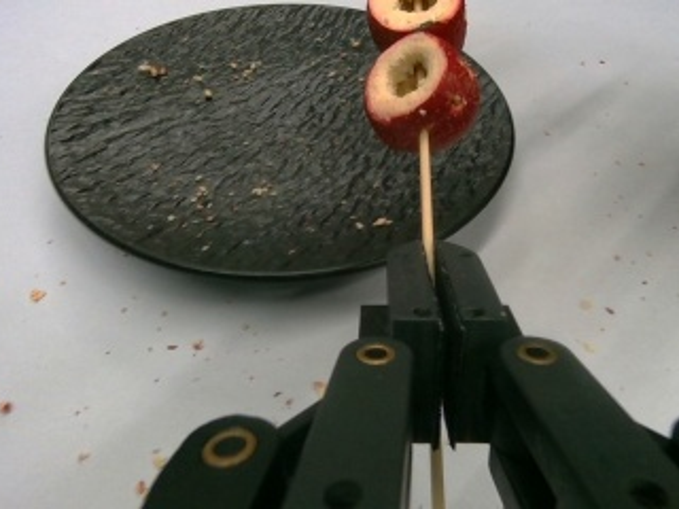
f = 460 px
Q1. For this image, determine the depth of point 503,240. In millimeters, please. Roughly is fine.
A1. Roughly 194 millimeters

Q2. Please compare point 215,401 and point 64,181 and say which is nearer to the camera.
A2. Point 215,401

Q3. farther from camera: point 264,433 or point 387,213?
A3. Point 387,213

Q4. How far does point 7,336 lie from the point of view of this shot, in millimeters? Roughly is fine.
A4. Roughly 167 millimeters

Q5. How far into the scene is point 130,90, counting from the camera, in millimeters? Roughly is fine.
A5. Roughly 232 millimeters

